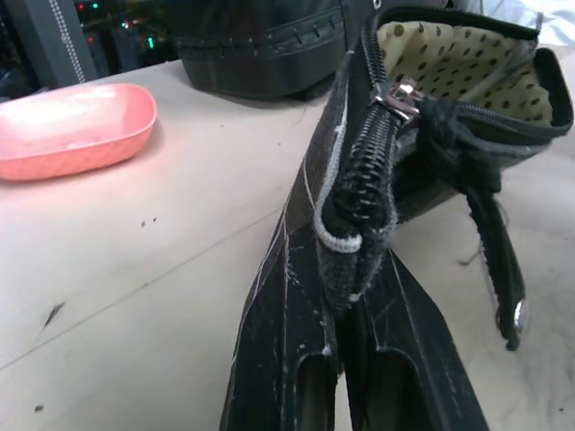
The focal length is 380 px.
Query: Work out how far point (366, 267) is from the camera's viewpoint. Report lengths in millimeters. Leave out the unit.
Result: 61
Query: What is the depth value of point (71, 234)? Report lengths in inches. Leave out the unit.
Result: 10.0
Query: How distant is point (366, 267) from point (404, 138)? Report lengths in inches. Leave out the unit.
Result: 1.3
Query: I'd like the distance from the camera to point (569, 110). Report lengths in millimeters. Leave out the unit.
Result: 121
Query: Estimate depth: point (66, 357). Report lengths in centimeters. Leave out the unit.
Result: 17.6
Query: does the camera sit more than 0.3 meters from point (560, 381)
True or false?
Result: false
